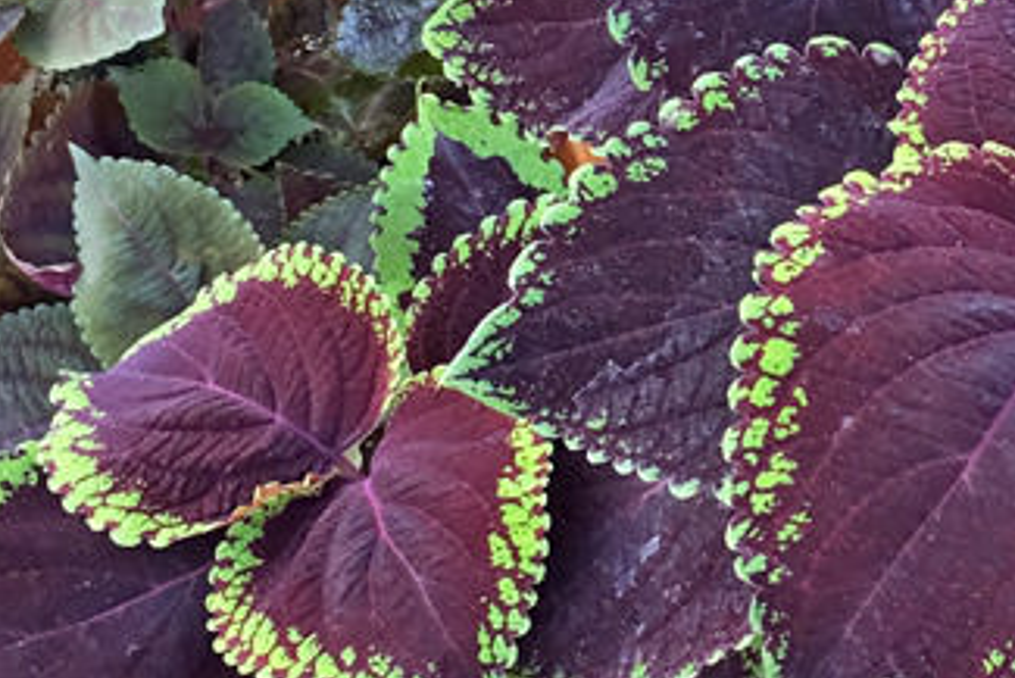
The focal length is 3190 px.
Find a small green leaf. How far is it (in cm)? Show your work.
Location: (148, 248)
Endpoints: (92, 345), (188, 176)
Apparent size = sqrt((188 - 92)**2 + (345 - 176)**2) = 194 px
Physical size ~ 4.5 cm
Distance from the camera = focal length * physical size / apparent size = 3190 * 4.5 / 194 = 74.0 cm
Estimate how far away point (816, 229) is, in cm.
58.0
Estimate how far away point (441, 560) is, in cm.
63.9
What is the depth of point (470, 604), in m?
0.630
